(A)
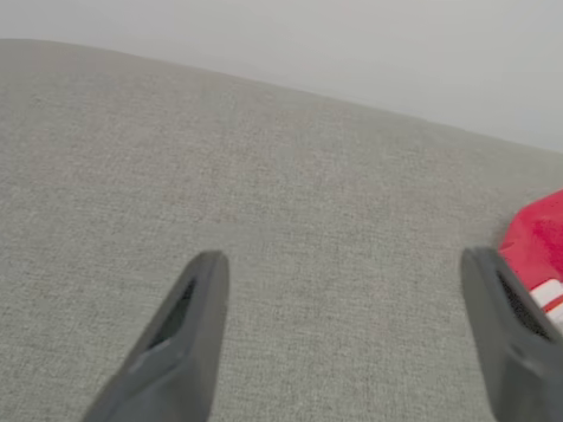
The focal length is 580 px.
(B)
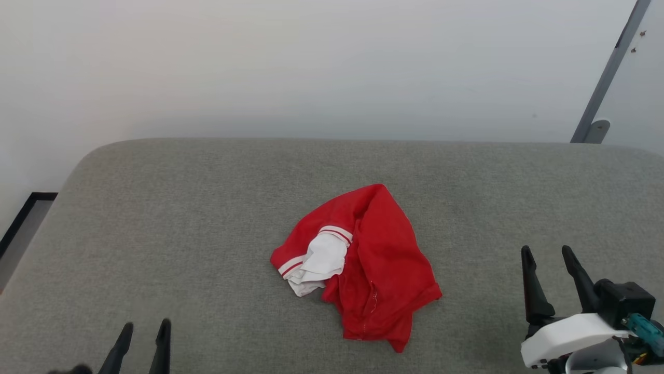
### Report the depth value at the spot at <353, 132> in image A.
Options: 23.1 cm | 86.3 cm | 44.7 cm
44.7 cm

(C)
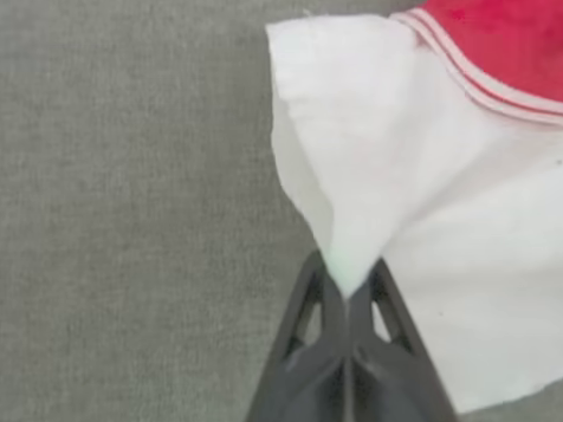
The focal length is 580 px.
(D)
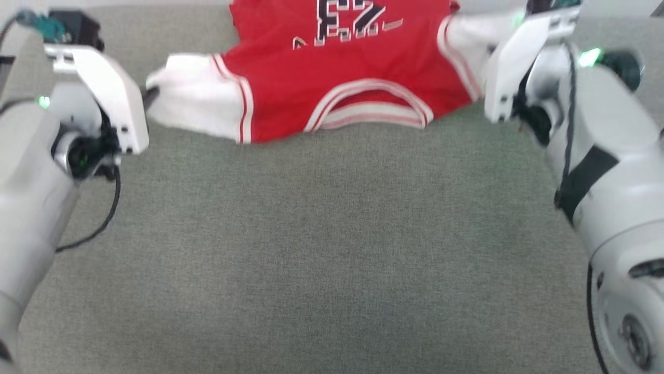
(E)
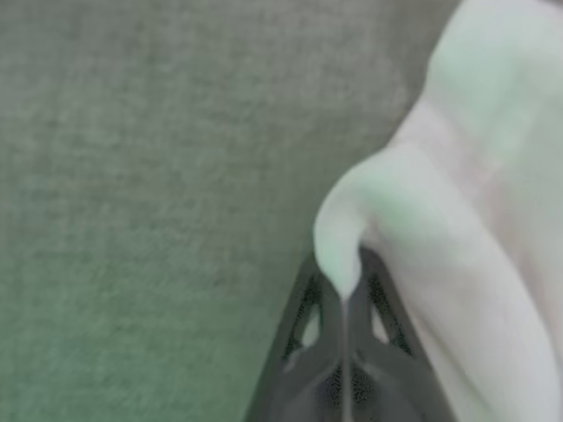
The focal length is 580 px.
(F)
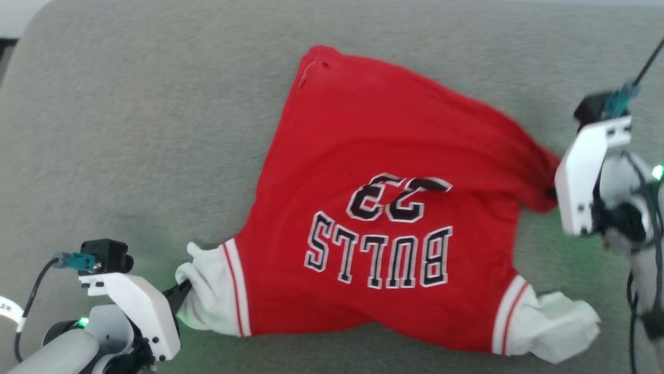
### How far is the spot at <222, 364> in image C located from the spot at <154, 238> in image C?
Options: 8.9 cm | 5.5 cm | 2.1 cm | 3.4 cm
5.5 cm

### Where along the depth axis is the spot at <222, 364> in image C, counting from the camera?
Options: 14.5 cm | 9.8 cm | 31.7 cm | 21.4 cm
21.4 cm

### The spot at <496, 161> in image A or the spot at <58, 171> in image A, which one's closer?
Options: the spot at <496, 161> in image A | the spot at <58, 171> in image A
the spot at <58, 171> in image A

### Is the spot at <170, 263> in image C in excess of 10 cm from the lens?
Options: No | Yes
Yes

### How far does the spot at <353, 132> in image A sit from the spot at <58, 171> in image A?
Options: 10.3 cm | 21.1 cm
21.1 cm

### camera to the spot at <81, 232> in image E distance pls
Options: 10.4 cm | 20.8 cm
10.4 cm

